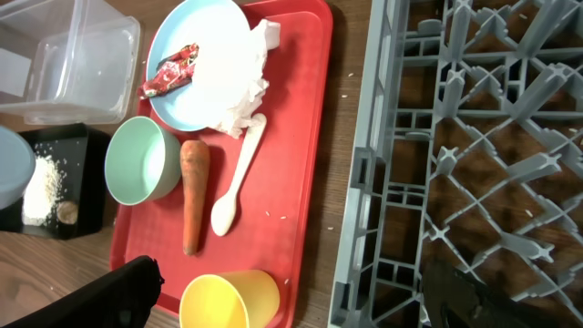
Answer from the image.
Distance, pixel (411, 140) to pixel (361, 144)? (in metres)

It comes to 0.104m.

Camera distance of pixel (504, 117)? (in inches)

It's about 10.0in away.

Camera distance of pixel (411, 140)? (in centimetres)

28.6cm.

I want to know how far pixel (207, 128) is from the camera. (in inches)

Depth: 15.7in.

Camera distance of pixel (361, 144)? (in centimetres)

20.8cm, roughly.

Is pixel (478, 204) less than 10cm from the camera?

No.

